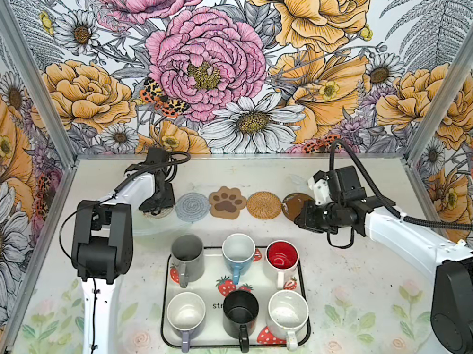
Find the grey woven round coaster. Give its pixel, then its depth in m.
(190, 207), 1.100 m
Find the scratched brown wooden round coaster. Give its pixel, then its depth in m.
(293, 203), 1.120 m
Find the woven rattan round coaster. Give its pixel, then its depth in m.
(265, 206), 1.111 m
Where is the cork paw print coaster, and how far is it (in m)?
(224, 203), 1.117 m
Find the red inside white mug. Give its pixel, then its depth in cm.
(283, 257), 95.8 cm
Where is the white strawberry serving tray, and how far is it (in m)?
(197, 314), 0.873 m
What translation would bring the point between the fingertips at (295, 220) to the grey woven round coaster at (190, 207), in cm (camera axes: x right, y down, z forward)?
-28.8, -2.6, 16.9
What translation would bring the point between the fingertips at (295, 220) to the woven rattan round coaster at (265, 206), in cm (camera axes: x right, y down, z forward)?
-5.8, -3.0, 18.0
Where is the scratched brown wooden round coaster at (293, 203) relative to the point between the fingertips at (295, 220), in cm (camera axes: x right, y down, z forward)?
2.8, -3.8, 18.9
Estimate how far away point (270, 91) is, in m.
1.10
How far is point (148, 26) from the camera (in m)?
0.95
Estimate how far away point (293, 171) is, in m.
1.22
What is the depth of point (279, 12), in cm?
92.2
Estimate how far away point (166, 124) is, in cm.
119.1
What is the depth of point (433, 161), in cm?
117.2
